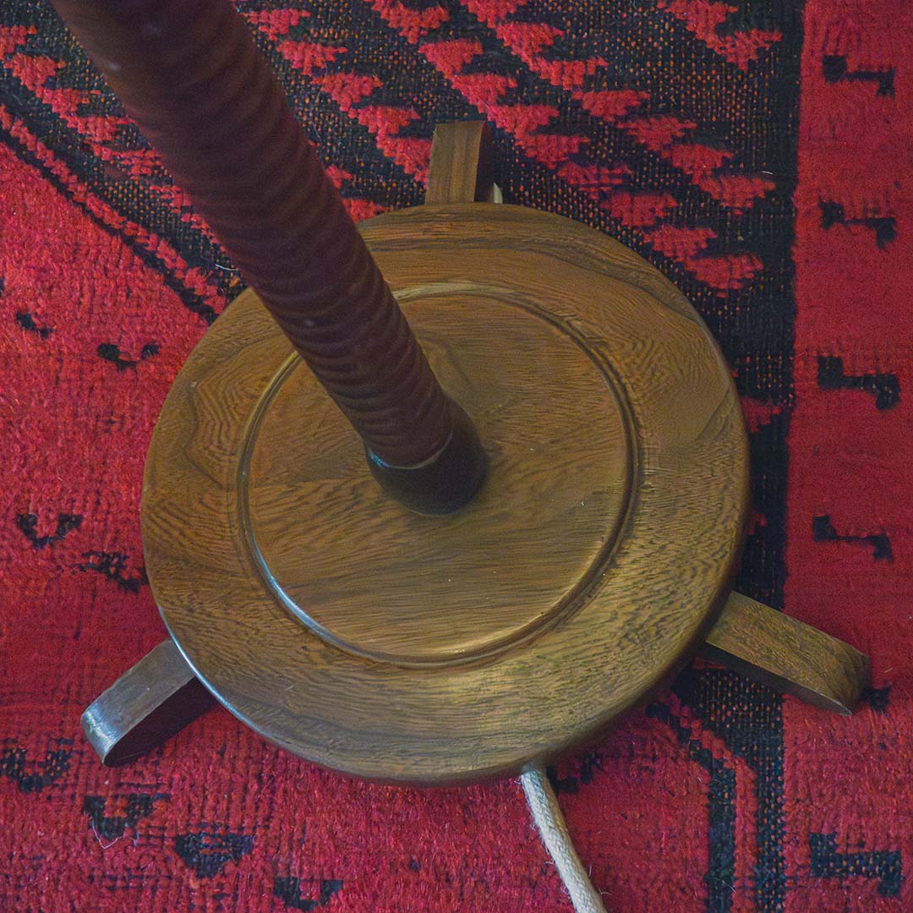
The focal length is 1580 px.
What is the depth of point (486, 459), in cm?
67.5
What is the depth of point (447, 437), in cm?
63.3
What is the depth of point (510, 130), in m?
0.838
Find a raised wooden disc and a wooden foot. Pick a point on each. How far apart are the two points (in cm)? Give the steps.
Raised wooden disc: at (471, 579), depth ≈ 66.3 cm
Wooden foot: at (787, 654), depth ≈ 66.8 cm
Offset across the image ≈ 13.8 cm
Depth offset = 66.8 − 66.3 = 0.5 cm
Distance = √(offset across the image² + depth offset²) = √(13.8² + 0.5²) = 13.8 cm
